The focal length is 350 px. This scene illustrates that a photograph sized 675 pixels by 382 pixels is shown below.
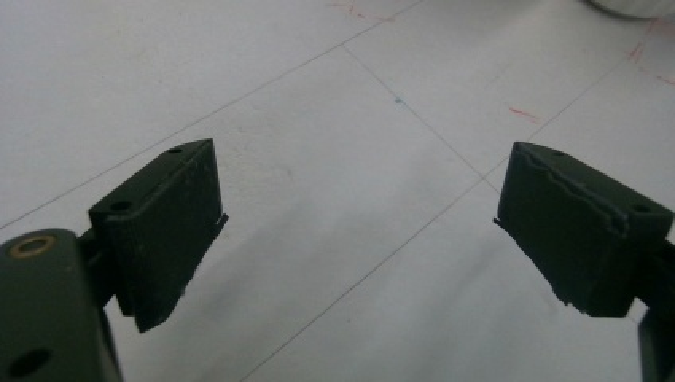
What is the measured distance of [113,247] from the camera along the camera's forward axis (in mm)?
64

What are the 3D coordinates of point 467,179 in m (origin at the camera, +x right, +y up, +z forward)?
(0.053, 0.005, 0.141)

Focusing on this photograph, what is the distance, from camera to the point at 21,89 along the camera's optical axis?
147 millimetres

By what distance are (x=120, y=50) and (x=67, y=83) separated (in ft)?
0.089

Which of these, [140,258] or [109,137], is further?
[109,137]

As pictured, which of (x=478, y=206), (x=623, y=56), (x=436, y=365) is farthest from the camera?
(x=623, y=56)

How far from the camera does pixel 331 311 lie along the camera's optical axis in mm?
116

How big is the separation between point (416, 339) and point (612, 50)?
182 millimetres

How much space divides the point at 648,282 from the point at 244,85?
5.93 inches

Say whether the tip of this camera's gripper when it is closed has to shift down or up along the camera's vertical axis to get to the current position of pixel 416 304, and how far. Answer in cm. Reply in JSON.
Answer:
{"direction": "down", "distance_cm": 4.4}

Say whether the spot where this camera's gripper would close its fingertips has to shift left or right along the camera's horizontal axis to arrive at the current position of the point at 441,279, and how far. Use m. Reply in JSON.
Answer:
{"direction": "right", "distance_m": 0.032}

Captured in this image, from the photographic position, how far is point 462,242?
12.9 centimetres

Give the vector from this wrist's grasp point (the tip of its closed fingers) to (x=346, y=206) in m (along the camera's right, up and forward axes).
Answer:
(-0.001, -0.010, 0.025)

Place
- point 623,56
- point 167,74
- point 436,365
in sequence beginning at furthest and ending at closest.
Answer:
point 623,56 → point 167,74 → point 436,365

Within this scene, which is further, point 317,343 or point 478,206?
point 478,206

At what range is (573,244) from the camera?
0.235ft

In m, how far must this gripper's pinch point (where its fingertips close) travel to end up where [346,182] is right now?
0.030

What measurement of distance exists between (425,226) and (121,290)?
0.099 metres

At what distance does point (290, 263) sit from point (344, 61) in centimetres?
10.0

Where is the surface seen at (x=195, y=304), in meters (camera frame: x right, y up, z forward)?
(-0.047, -0.038, 0.114)

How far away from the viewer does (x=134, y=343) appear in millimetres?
108

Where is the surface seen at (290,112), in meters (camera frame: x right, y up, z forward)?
(-0.021, 0.035, 0.151)

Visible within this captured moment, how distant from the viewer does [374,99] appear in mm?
157

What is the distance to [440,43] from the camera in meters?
0.174

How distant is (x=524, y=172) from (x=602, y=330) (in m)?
0.075

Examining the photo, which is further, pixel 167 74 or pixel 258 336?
pixel 167 74

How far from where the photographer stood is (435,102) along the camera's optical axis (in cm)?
15.8
